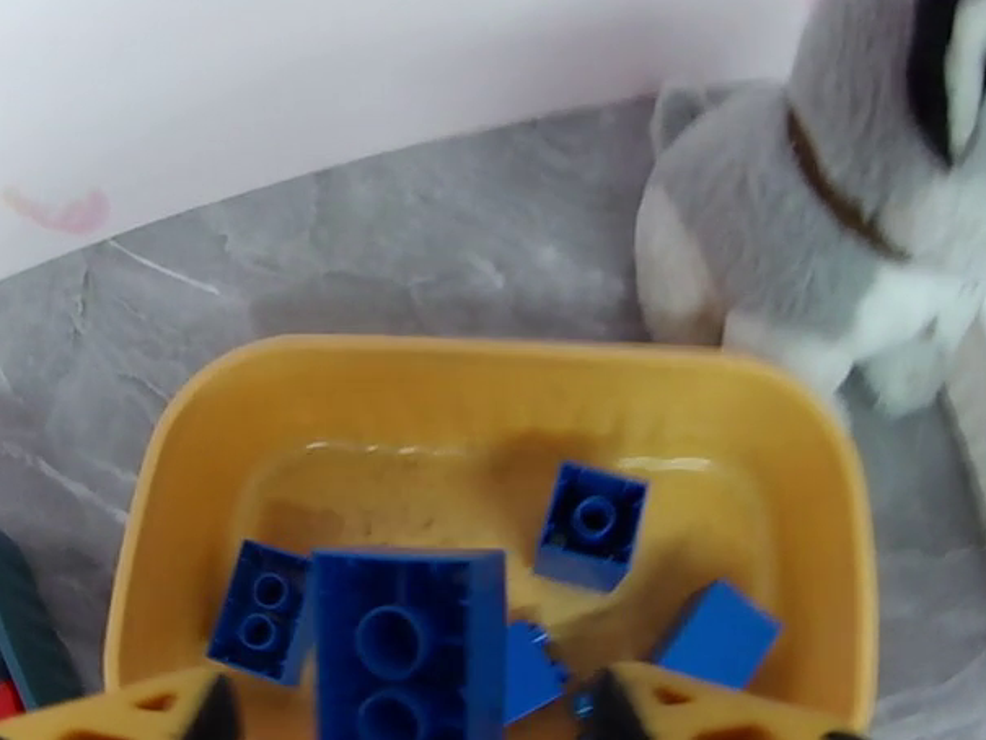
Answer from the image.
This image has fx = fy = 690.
* **fingertips to the yellow tub seen at column 486, row 362 along approach axis:** 145mm
* **the long blue brick seen at column 408, row 688 camera depth:** 95mm
* **lateral correction for the yellow tub seen at column 486, row 362:** right
